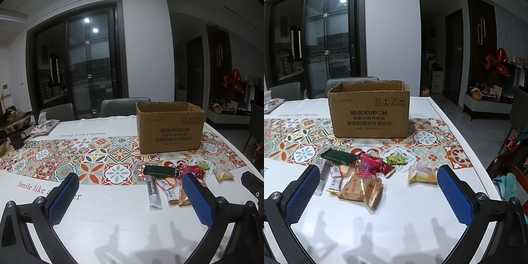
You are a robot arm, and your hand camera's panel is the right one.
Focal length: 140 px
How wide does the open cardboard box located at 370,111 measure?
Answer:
23.0 cm
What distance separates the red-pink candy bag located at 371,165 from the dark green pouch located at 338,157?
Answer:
9.8 cm
